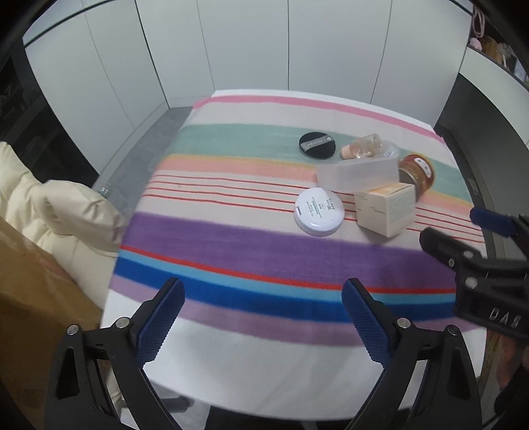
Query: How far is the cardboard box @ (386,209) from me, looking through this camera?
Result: 162 mm
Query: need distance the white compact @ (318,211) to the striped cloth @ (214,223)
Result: 117 mm
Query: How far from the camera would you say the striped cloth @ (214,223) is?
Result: 229 mm
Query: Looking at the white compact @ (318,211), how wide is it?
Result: 55 mm
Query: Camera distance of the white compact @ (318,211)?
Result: 210 mm
